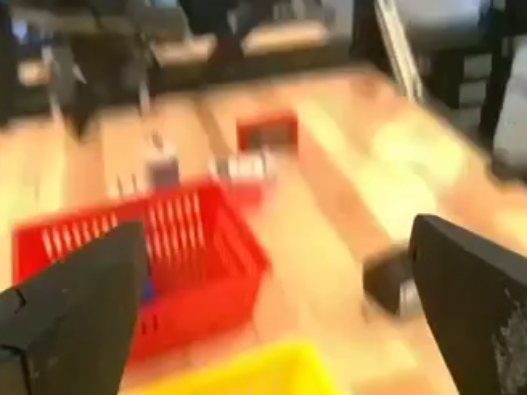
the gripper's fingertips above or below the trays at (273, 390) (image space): above
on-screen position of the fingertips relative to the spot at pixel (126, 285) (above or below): above
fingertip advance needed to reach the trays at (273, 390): 0.116 metres
